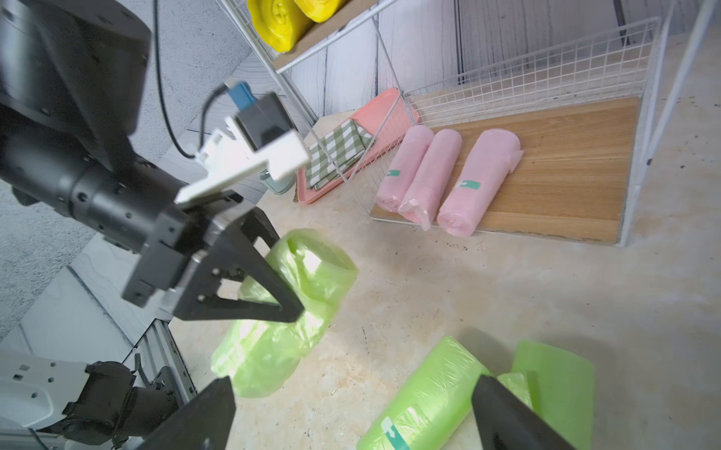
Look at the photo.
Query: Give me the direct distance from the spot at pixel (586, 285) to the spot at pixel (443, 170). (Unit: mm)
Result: About 188mm apart.
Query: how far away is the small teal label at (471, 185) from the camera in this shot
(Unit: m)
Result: About 0.284m from the camera.
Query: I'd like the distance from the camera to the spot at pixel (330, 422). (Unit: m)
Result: The camera is 0.286m from the spot at pixel (330, 422).
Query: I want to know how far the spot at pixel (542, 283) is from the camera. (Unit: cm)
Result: Around 24.6cm.
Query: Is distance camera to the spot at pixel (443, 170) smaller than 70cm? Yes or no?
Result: Yes.
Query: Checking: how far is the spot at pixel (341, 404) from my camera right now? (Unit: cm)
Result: Approximately 29.0cm.
